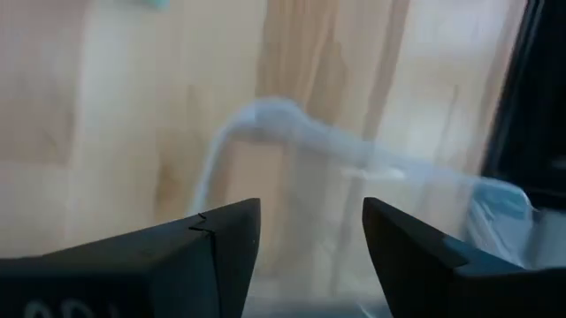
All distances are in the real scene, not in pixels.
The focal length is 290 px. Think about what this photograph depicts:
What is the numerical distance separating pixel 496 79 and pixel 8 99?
0.35 metres

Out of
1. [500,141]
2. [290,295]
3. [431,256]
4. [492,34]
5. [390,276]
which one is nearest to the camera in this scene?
[431,256]

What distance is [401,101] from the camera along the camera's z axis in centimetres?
22.3

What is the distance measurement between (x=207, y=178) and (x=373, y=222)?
0.379 feet

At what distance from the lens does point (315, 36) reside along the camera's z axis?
0.19 meters

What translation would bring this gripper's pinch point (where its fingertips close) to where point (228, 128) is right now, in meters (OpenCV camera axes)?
(-0.046, -0.040, 0.068)

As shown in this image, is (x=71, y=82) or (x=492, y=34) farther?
(x=492, y=34)

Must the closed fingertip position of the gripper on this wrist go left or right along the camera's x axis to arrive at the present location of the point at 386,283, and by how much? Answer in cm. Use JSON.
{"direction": "right", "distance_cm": 2.0}

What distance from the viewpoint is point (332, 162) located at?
21.0 cm

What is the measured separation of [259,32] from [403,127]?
13.4cm

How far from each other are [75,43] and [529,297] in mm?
190

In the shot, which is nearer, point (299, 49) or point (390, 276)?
point (390, 276)

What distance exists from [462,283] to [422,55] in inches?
8.36

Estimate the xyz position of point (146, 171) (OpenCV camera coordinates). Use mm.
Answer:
(-81, 6, 165)

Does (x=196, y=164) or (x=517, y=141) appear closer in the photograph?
(x=196, y=164)

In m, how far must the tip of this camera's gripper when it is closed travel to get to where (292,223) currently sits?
0.10

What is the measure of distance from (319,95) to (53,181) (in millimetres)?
163

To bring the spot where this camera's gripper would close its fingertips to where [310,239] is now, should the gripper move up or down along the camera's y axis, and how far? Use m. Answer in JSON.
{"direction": "down", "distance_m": 0.040}

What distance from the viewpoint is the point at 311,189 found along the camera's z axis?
20.8 cm

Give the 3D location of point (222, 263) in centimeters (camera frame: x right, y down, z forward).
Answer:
(-1.5, 2.4, 6.6)

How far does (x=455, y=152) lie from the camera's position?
257 mm

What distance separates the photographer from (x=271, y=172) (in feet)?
0.64

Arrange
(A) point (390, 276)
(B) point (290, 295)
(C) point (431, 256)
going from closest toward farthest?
(C) point (431, 256)
(A) point (390, 276)
(B) point (290, 295)

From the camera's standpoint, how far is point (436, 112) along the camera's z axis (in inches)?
9.42

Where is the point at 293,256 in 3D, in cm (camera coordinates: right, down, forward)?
(0.5, 7.1, 21.3)

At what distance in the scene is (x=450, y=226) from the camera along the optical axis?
0.27m

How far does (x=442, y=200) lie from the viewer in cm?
26.3
